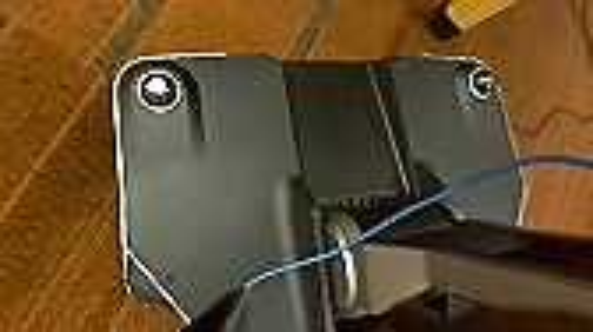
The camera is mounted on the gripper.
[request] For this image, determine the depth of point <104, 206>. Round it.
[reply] 63 centimetres
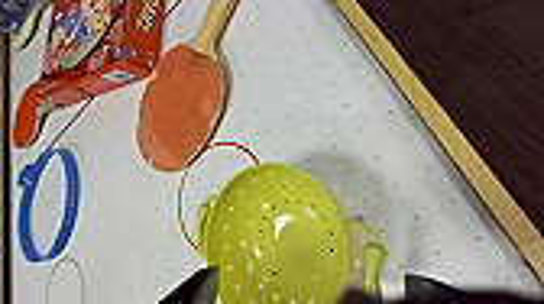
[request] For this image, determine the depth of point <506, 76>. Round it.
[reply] 79 centimetres
